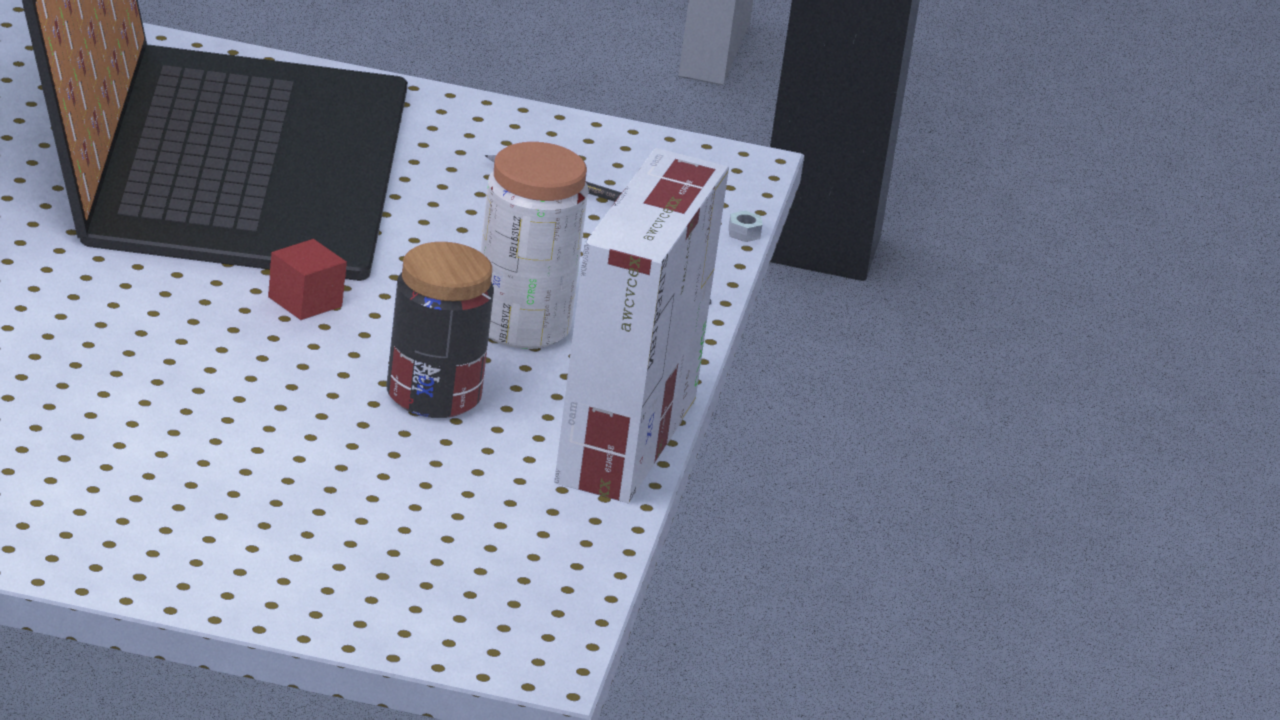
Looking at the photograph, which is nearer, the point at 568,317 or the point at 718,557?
the point at 568,317

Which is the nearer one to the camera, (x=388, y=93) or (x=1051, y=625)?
(x=388, y=93)

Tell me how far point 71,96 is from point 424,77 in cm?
175.8

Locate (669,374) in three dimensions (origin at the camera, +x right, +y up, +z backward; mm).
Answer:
(22, -11, -3366)

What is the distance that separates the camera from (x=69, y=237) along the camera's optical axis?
11.768 feet

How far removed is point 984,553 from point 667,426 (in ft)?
3.948

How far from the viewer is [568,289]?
350.6cm

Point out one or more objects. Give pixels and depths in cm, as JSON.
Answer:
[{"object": "jar", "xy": [440, 330], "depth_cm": 337.1}]

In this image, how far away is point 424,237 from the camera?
11.988 ft

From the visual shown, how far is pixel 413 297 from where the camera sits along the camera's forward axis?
11.054 ft

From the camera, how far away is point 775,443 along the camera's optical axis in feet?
15.393

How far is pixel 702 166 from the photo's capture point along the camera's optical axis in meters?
3.374

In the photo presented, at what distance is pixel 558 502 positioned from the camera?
3336 mm

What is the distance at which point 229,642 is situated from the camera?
3.135 m

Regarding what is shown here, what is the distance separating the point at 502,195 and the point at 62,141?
1.163 ft

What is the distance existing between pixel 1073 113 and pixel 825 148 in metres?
0.586

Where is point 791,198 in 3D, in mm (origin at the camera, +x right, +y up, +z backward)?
(128, 136, -3822)

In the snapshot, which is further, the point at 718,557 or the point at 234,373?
the point at 718,557
